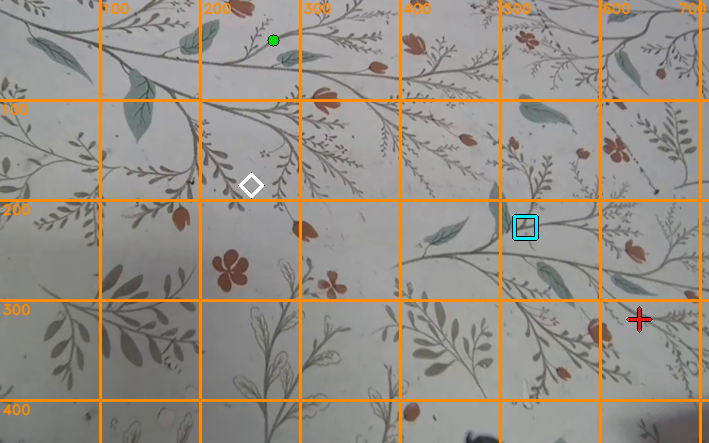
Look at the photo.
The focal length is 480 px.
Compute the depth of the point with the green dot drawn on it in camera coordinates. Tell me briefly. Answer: Roughly 10.4 inches.
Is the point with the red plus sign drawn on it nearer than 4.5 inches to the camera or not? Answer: Nope
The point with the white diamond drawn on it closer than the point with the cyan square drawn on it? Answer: Yep
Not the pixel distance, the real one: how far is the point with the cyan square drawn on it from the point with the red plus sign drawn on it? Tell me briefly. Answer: roughly 2.5 inches
